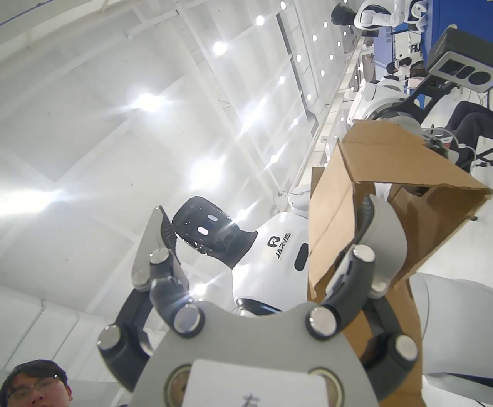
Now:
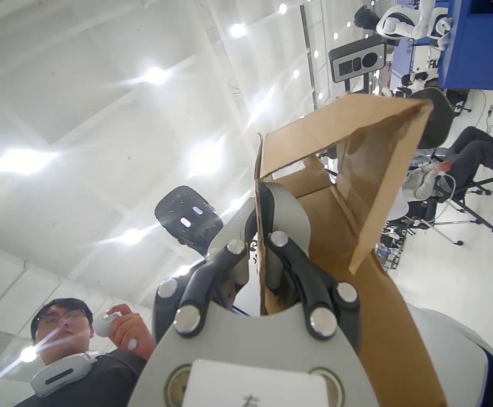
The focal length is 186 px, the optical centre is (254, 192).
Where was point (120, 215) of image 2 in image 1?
[130, 241]
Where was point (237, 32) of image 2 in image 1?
[220, 49]
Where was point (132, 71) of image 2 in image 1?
[123, 100]
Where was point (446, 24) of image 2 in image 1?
[421, 7]
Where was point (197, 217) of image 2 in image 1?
[213, 224]
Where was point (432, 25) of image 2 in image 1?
[408, 11]
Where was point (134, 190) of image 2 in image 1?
[141, 214]
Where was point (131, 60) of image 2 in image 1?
[123, 90]
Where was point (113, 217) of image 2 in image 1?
[124, 244]
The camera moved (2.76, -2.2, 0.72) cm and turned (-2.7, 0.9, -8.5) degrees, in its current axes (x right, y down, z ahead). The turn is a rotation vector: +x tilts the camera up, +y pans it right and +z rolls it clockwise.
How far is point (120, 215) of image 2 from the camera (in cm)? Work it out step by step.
Same point in image 1: (130, 241)
Lens distortion: too large to triangulate
Estimated depth ≈ 286.4 cm
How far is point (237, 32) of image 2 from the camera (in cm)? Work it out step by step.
Same point in image 1: (220, 49)
Lens distortion: too large to triangulate
Estimated depth ≈ 342.4 cm
